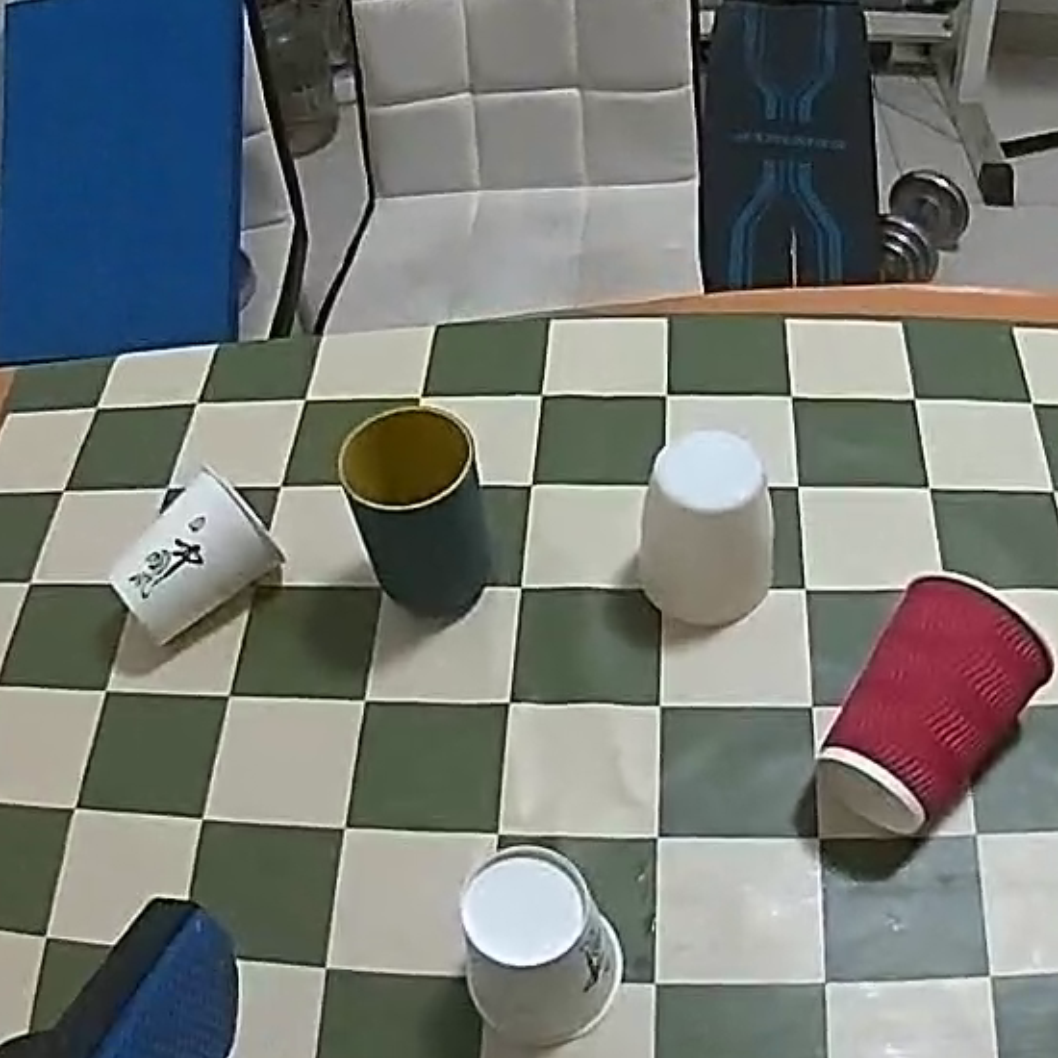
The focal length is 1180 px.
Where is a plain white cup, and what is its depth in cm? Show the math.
Position in the image: (706, 524)
Edge pixels: (639, 529), (774, 529)
Span in the image = 774 - 639 = 135 px
Physical span ≈ 6.8 cm
Depth = focal length × physical span / span in the image = 1180 × 6.8 / 135 = 59.4 cm
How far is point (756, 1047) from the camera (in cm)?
50.7
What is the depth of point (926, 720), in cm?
53.2
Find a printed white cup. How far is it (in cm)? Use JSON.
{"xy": [197, 553], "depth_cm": 59.3}
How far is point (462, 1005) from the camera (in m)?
0.517
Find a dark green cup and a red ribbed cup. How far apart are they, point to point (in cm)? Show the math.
Dark green cup: at (418, 510), depth ≈ 56.2 cm
Red ribbed cup: at (933, 703), depth ≈ 53.4 cm
Offset in the image plane ≈ 26.0 cm
Depth offset = 56.2 - 53.4 = 2.8 cm
Distance = √(offset in the image plane² + depth offset²) = √(26.0² + 2.8²) = 26.2 cm
